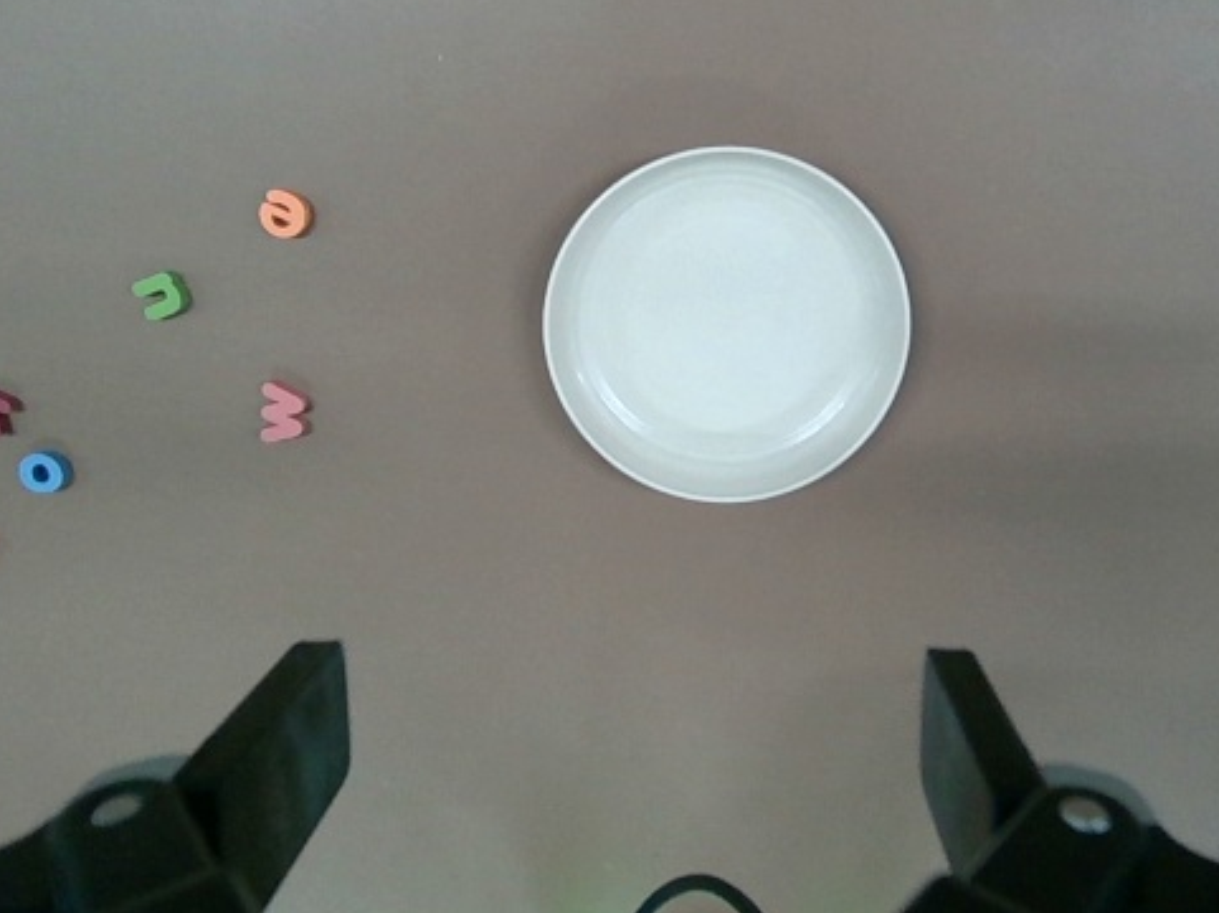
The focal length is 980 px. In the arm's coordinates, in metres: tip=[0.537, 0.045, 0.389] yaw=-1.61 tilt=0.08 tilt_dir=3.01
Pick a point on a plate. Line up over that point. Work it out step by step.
Plate: at (728, 303)
Going straight down, the gripper lands at: (686, 282)
Offset right in the picture ≈ 0.022 m
Offset up in the picture ≈ -0.011 m
Picture right, in the arm's axes = (cos(yaw), sin(yaw)) = (cos(-1.61), sin(-1.61)) = (-0.039, -0.999)
Picture up, in the arm's axes = (-sin(yaw), cos(yaw)) = (0.999, -0.039)
Move = offset right · picture right + offset up · picture up = 0.022 · (-0.039, -0.999) + (-0.011) · (0.999, -0.039) = (-0.012, -0.022) m
New position = tip + move = (0.537, 0.045) + (-0.012, -0.022) = (0.525, 0.023) m
Distance to move = √((-0.012)² + (-0.022)²) = 0.025 m
Lined up before the move (within 0.02 m)? 0.025 ≥ 0.02, so no
